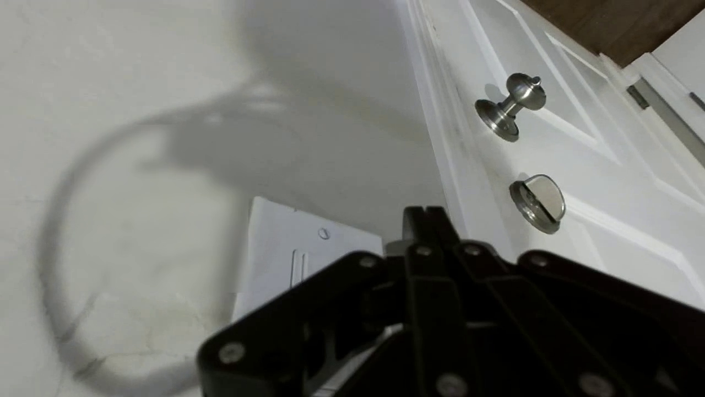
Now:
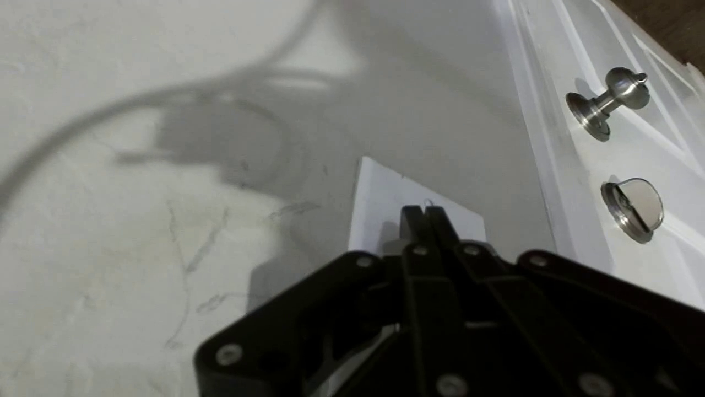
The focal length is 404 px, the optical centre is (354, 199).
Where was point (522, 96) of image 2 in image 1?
[426, 111]
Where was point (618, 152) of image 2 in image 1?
[528, 150]
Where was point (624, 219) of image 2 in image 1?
[532, 214]
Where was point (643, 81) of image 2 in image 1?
[540, 83]
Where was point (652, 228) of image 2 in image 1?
[557, 219]
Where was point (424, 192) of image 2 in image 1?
[317, 221]
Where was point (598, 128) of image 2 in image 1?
[506, 130]
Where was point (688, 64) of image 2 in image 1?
[601, 54]
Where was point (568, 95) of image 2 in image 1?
[477, 102]
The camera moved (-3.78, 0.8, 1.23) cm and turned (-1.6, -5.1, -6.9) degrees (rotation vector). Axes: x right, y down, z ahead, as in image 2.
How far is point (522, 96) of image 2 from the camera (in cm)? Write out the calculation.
Match in image 1: (426, 111)
Lens distortion: small
Corrected for the turn = (426, 111) rotated by (1.6, 5.1, 6.9) degrees = (475, 109)
Parallax in x = 475 - 522 = -47 px
Pixels from centre = 475 - 354 = 121 px
Depth = (focal length * move right - pixels from centre * move ahead) / parallax = (404 * (-3.78) - 121 * 1.23) / (-47) = (-1527.12 - 148.83) / (-47) = -1675.95 / (-47) = 35.7 cm
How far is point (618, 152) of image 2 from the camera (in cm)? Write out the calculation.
Match in image 1: (528, 150)
Lens distortion: small
Corrected for the turn = (528, 150) rotated by (1.6, 5.1, 6.9) degrees = (579, 161)
Parallax in x = 579 - 618 = -39 px
Pixels from centre = 579 - 354 = 225 px
Depth = (focal length * move right - pixels from centre * move ahead) / parallax = (404 * (-3.78) - 225 * 1.23) / (-39) = (-1527.12 - 276.75) / (-39) = -1803.87 / (-39) = 46.3 cm
